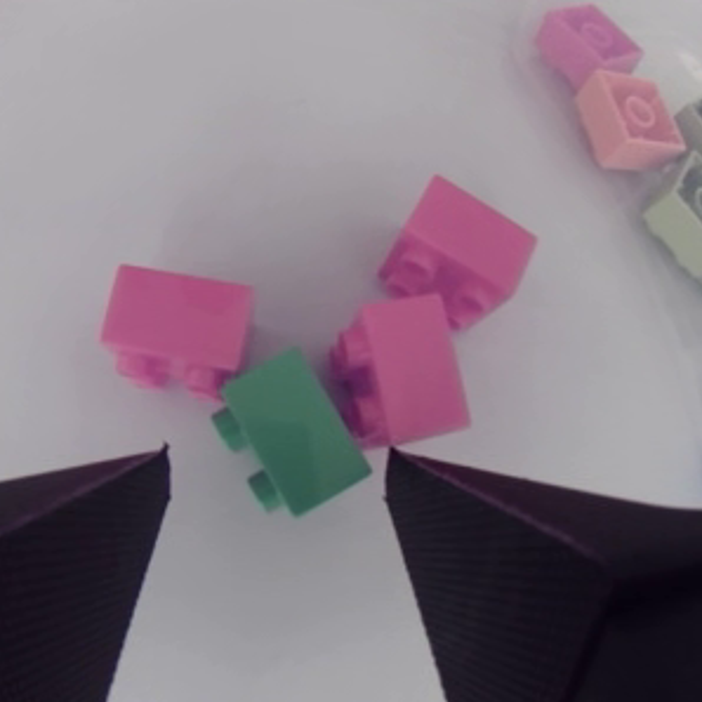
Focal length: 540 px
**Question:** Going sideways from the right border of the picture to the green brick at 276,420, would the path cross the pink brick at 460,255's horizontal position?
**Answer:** yes

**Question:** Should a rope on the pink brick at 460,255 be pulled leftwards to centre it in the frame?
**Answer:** yes

